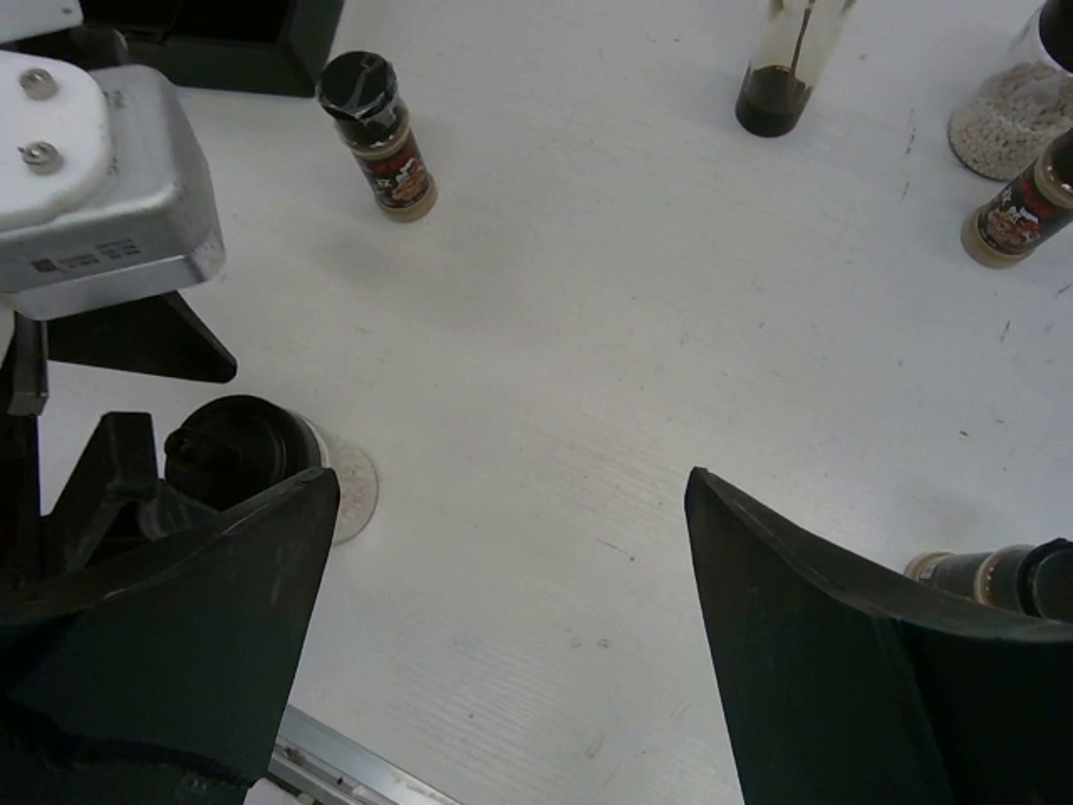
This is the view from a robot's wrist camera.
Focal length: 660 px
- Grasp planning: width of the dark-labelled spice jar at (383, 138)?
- Roughly 36 millimeters.
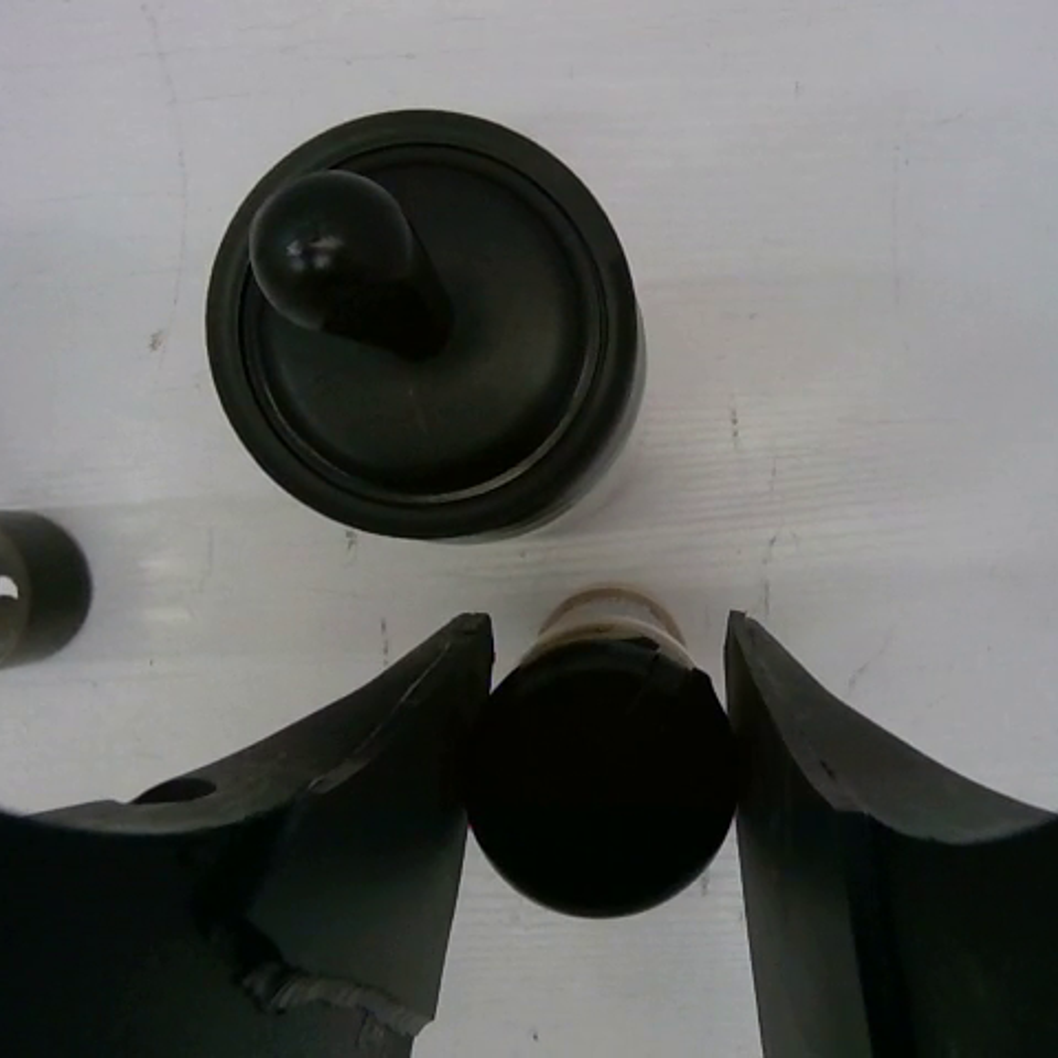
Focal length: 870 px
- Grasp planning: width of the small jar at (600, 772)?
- Roughly 38 millimeters.
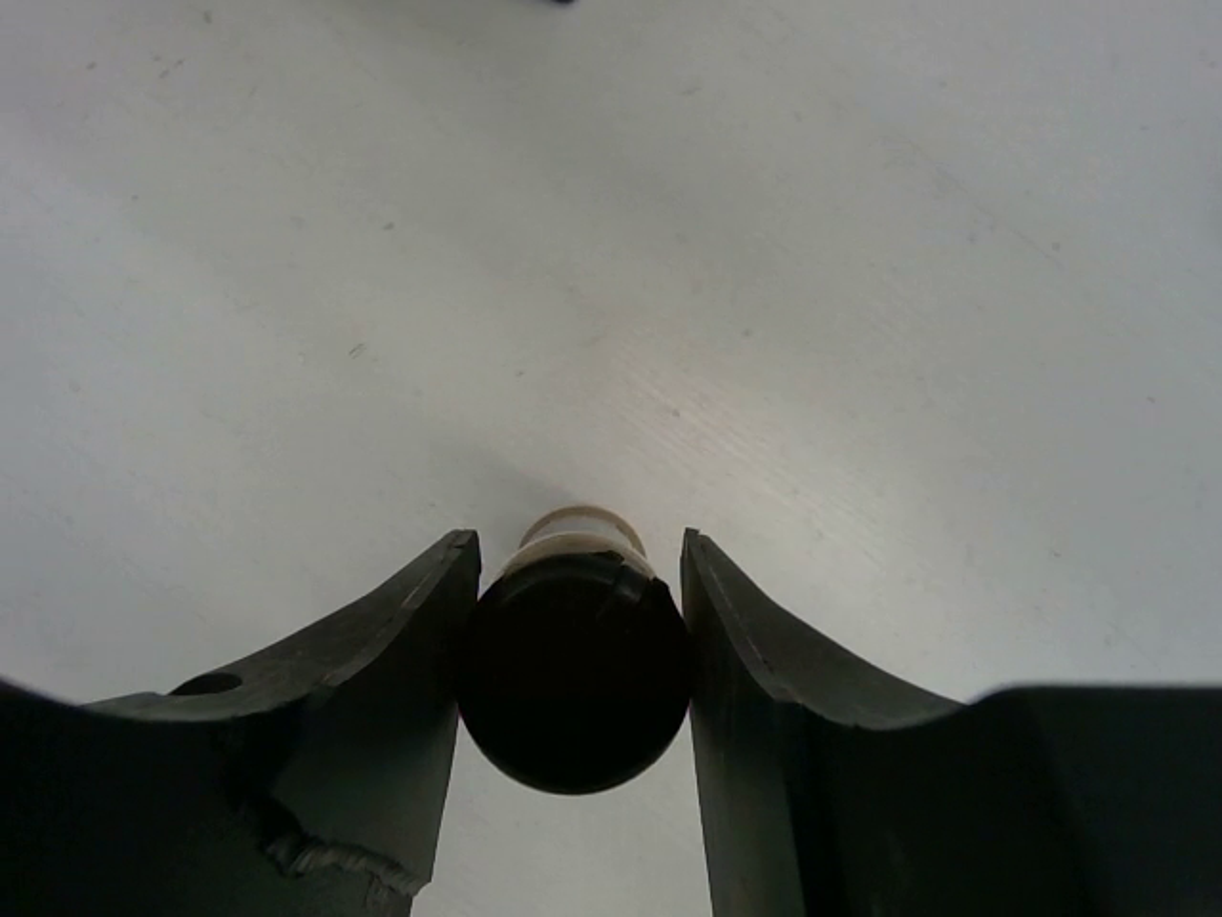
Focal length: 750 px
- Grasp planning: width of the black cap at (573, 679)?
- Roughly 37 millimeters.
